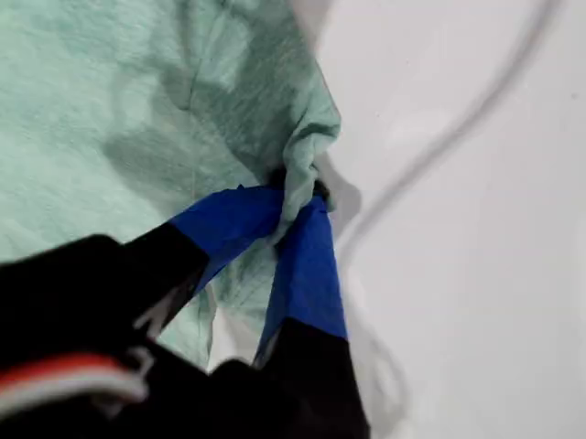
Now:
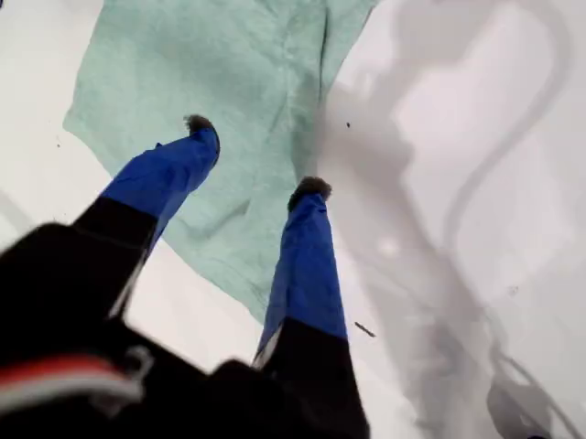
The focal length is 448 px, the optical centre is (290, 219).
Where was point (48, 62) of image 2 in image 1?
out of view
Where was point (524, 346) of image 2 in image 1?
out of view
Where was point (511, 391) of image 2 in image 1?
out of view
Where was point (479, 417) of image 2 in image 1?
out of view
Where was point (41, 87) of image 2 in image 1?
out of view
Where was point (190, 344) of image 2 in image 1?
out of view
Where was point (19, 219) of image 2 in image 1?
out of view
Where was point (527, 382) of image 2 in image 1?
out of view
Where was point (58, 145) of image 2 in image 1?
out of view
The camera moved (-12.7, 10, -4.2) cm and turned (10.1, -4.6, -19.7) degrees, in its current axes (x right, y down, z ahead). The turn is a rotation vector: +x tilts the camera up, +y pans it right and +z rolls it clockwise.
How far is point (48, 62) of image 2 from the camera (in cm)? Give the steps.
Match in image 1: out of view, so can't triangulate
Depth ≈ 40.5 cm
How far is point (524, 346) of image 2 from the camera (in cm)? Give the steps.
Match in image 1: out of view, so can't triangulate
Depth ≈ 26.1 cm
